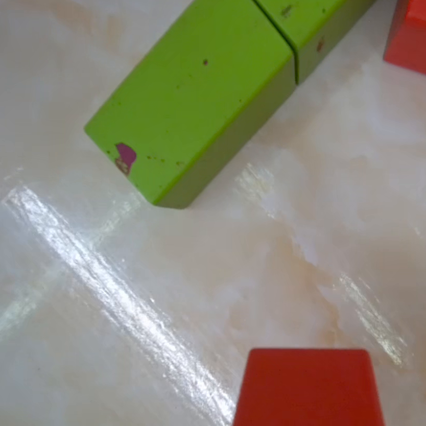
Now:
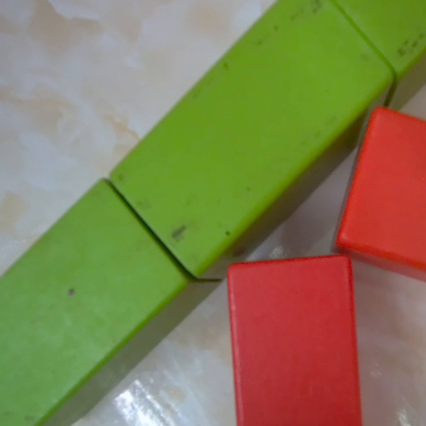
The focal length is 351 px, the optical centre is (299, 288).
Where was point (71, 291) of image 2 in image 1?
[205, 61]
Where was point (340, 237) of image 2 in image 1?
[407, 13]
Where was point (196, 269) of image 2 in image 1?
[299, 42]
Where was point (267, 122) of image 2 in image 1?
out of view
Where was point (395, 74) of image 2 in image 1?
out of view
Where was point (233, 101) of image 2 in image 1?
out of view
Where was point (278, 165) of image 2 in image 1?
out of view
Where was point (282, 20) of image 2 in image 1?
out of view
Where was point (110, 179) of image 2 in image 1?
out of view
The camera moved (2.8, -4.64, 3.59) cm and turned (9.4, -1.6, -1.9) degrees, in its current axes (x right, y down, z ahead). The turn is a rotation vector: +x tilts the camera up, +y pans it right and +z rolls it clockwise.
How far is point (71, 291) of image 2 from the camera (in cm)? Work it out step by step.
In image 1: (205, 61)
Lens distortion: small, but non-square pixels can throw off triangulation
Depth: about 7.9 cm
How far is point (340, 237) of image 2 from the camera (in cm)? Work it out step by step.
In image 1: (407, 13)
Lens distortion: small, but non-square pixels can throw off triangulation
Depth: about 7.8 cm
